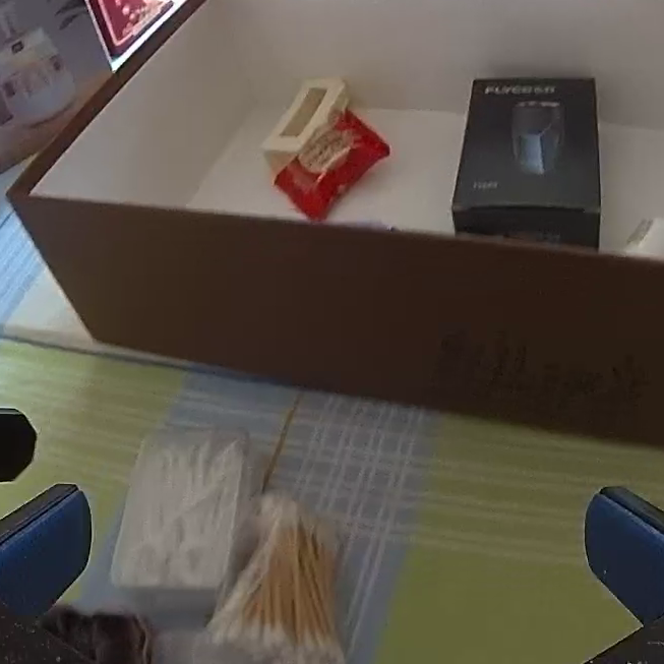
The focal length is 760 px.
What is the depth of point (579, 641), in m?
0.276
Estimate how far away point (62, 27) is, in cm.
55.2
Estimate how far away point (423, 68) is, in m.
0.499
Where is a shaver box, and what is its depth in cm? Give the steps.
Position in the image: (530, 159)
Edge pixels: (460, 163), (599, 163)
Size in the image = 599 - 460 = 139 px
Physical size ≈ 7.8 cm
Distance from the camera = focal length * physical size / size in the image = 760 * 7.8 / 139 = 42.6 cm
